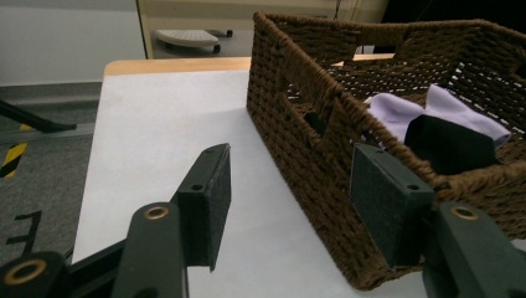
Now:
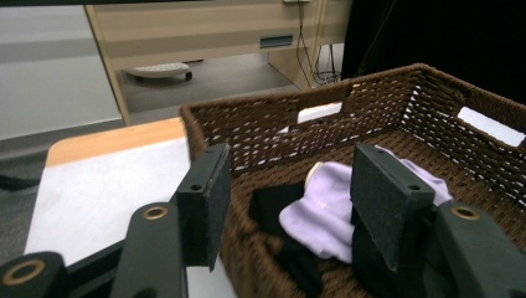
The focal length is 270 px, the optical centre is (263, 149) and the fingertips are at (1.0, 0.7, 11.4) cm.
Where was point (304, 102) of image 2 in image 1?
[364, 37]
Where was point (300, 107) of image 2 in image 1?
[359, 42]
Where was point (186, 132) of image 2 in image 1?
[258, 35]
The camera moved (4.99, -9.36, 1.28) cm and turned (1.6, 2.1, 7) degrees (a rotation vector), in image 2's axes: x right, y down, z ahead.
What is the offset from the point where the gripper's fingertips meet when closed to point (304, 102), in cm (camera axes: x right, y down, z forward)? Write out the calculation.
Same point in image 1: (364, 37)
Lens distortion: small
With the camera's turn undone = (364, 37) rotated by (-1.6, -2.1, -7) degrees = (338, 36)
Shift in y = 36 − 102 = -66 px
Pixels from centre = 36 − 149 = -113 px
Depth = (focal length × move down − pixels from centre × move ahead) / shift = (270 × (-9.36) − (-113) × 1.28) / (-66) = (-2527.2 − (-144.64)) / (-66) = -2382.56 / (-66) = 36.1 cm
Right of the camera = (x − centre x) × depth / focal length = (304 − 263) × 36.1 / 270 = 5.5 cm
Down from the camera = (y − centre y) × depth / focal length = (102 − 149) × 36.1 / 270 = -6.3 cm
Offset = (right, down, depth) − fingertips = (5.5, -6.3, 36.1) − (1.0, 0.7, 11.4) = (4.5, -7.0, 24.7) cm
Is that point where the fingertips would close? no
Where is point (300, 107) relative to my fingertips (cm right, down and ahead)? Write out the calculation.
Same point in image 1: (359, 42)
Lens distortion: small
With the camera's turn undone = (359, 42) rotated by (-1.6, -2.1, -7) degrees = (334, 42)
Shift in y = 42 − 107 = -65 px
Pixels from centre = 42 − 149 = -107 px
Depth = (focal length × move down − pixels from centre × move ahead) / shift = (270 × (-9.36) − (-107) × 1.28) / (-65) = (-2527.2 − (-136.96)) / (-65) = -2390.24 / (-65) = 36.8 cm
Right of the camera = (x − centre x) × depth / focal length = (300 − 263) × 36.8 / 270 = 5.0 cm
Down from the camera = (y − centre y) × depth / focal length = (107 − 149) × 36.8 / 270 = -5.7 cm
Offset = (right, down, depth) − fingertips = (5.0, -5.7, 36.8) − (1.0, 0.7, 11.4) = (4.0, -6.4, 25.4) cm
Is that point where the fingertips would close? no
